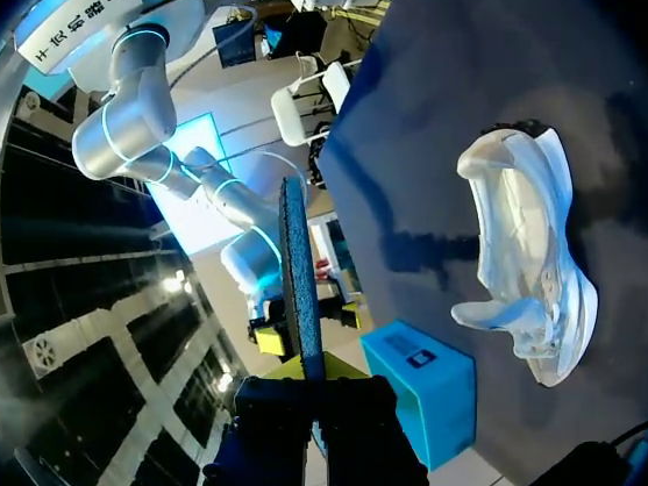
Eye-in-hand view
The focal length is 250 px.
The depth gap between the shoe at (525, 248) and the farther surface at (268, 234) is 27.9 cm.
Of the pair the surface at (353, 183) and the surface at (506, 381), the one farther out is the surface at (353, 183).
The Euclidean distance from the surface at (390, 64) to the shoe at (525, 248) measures 36.0 cm.
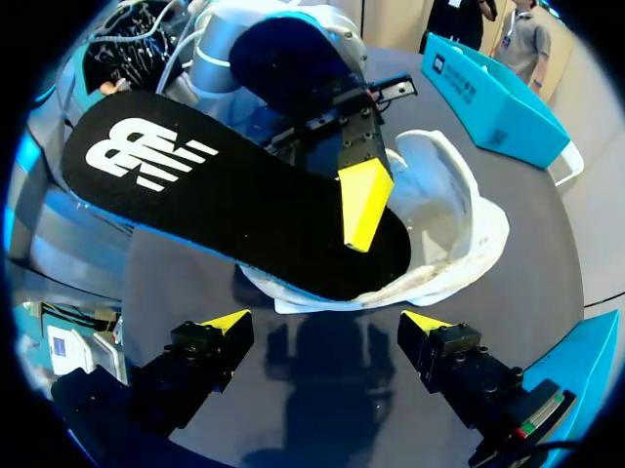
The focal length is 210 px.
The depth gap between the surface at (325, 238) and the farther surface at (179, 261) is 13.2 cm.
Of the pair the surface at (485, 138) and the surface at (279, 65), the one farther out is the surface at (485, 138).
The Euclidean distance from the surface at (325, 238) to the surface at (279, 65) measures 11.2 cm.
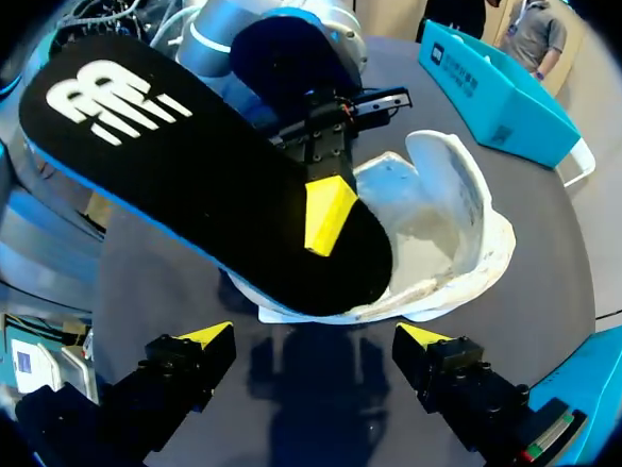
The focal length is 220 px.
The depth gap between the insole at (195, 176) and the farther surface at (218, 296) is 14.5 cm.
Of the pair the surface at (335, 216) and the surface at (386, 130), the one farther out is the surface at (386, 130).
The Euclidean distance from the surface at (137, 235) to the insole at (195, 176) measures 27.5 cm.
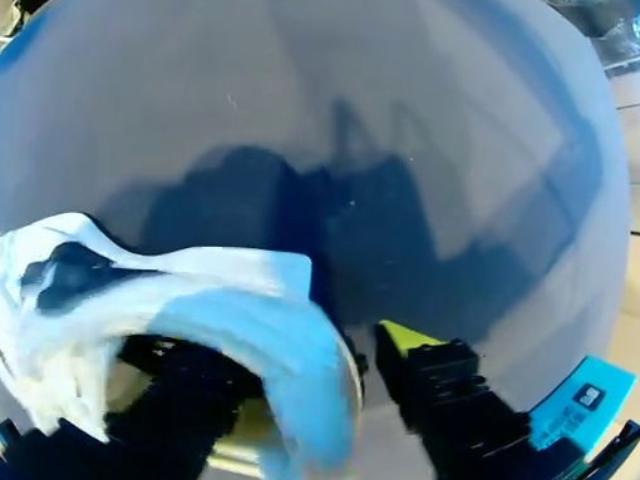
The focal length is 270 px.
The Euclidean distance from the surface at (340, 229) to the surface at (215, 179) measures 8.1 cm.
